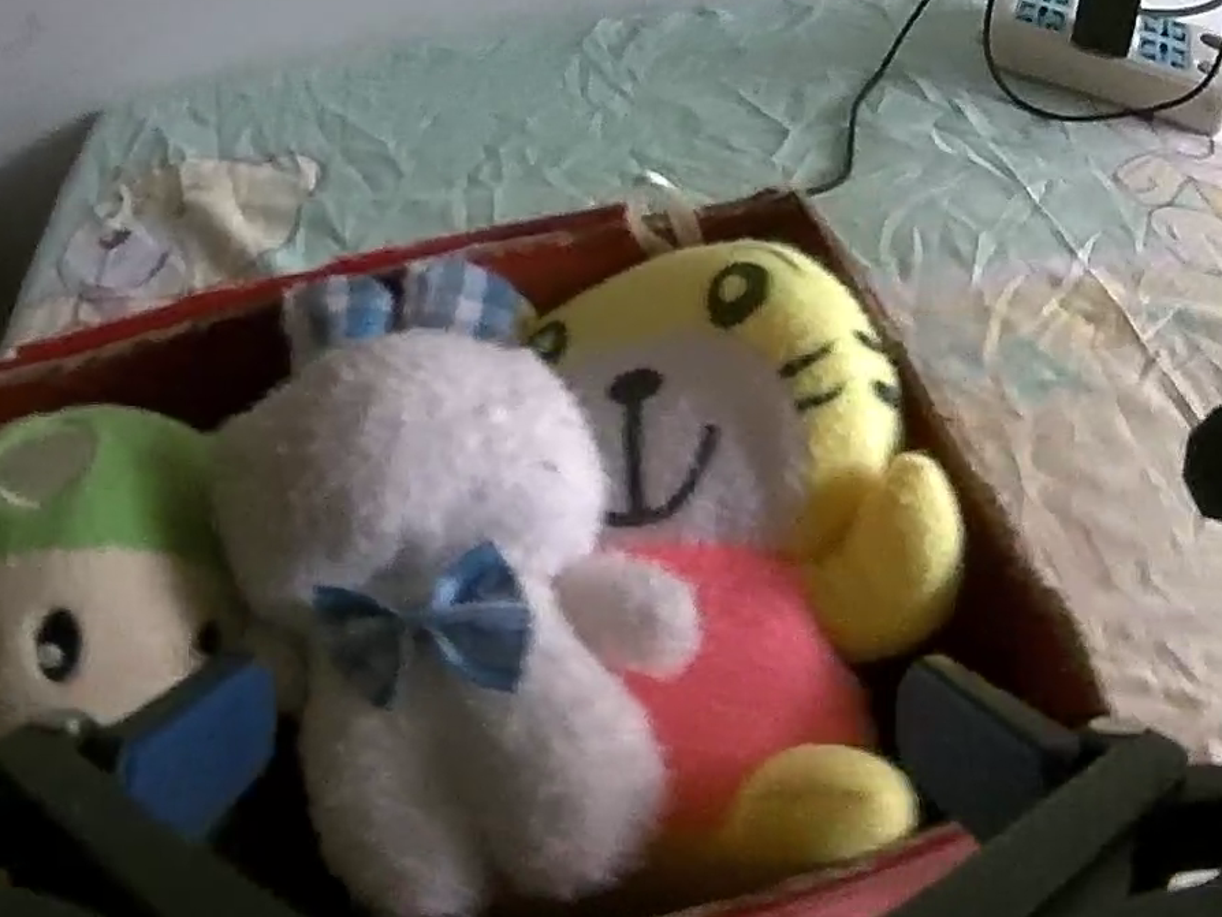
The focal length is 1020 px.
<question>Not the length, the width: how wide is the white plush @ x=408, y=450? Round it.</question>
<answer>Approx. 0.07 m.</answer>
<question>Could you tell me how long the white plush @ x=408, y=450 is in the real world? Round it.</question>
<answer>Approx. 0.11 m.</answer>
<question>what depth is the green plush @ x=81, y=585 at
Round it.</question>
<answer>Approx. 0.17 m.</answer>
